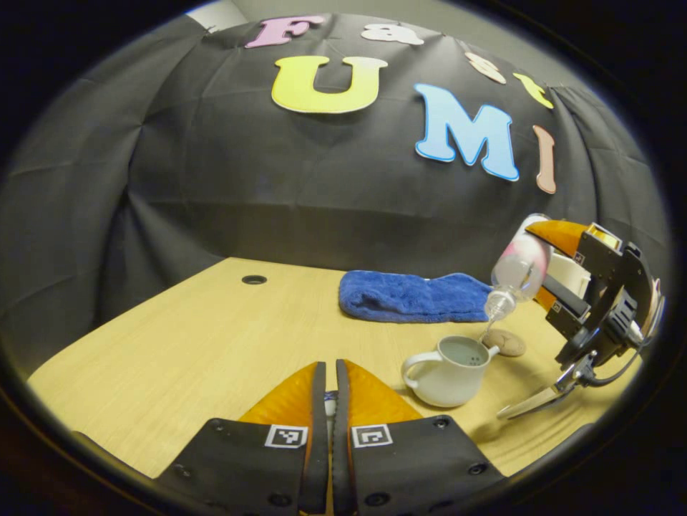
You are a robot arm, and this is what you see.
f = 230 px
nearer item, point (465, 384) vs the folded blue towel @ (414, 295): point (465, 384)
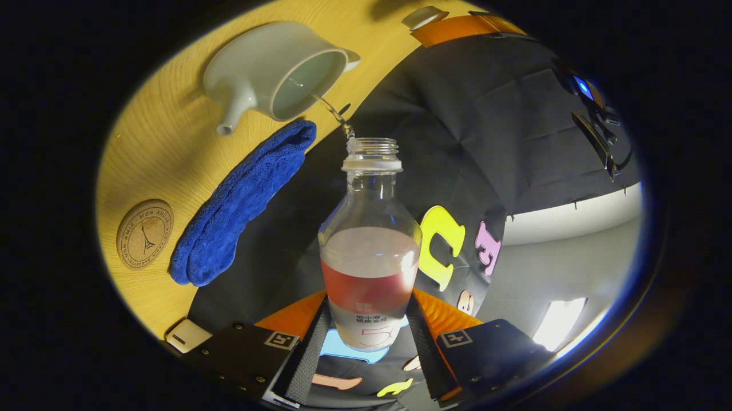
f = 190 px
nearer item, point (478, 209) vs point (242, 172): point (242, 172)
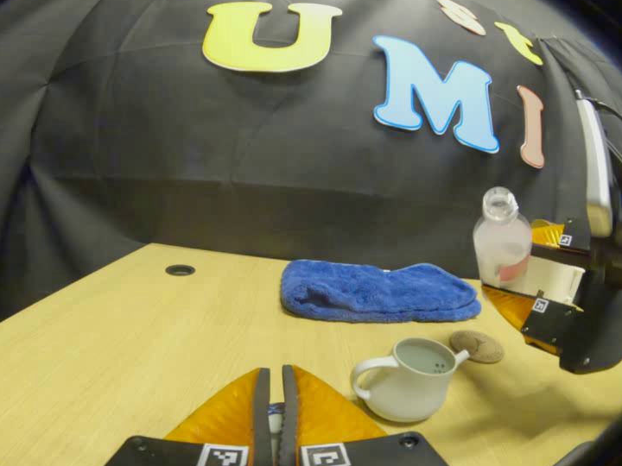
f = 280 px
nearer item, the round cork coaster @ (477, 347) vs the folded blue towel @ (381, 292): the round cork coaster
